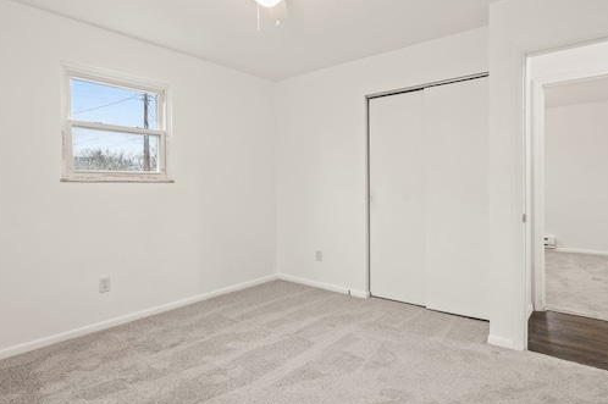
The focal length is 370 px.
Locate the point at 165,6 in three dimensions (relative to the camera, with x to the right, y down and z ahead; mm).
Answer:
(-1021, -1440, 2719)

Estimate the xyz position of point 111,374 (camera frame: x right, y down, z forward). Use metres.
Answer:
(-1.23, 1.10, 2.37)

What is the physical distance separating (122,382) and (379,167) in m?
2.91

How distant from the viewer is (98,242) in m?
3.11

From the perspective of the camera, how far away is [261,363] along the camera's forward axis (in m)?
2.50

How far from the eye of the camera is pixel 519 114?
2.60 m

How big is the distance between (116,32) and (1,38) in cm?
84

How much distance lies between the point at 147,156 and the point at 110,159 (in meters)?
0.34

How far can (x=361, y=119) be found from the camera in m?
3.96

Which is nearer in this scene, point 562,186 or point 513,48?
point 513,48

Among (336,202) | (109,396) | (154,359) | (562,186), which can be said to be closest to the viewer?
(109,396)

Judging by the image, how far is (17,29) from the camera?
8.70ft

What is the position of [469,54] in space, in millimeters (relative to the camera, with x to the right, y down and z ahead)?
(1438, -1286, 3212)

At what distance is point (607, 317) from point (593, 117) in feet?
14.7

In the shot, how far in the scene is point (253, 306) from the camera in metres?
3.67

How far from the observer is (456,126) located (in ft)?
11.0

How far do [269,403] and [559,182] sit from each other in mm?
6820

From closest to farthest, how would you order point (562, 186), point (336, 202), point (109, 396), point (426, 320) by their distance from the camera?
point (109, 396) → point (426, 320) → point (336, 202) → point (562, 186)

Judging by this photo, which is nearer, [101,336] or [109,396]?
[109,396]

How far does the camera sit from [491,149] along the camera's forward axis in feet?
9.02

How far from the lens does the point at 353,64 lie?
3990 mm

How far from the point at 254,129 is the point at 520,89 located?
112 inches

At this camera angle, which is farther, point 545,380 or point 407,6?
point 407,6
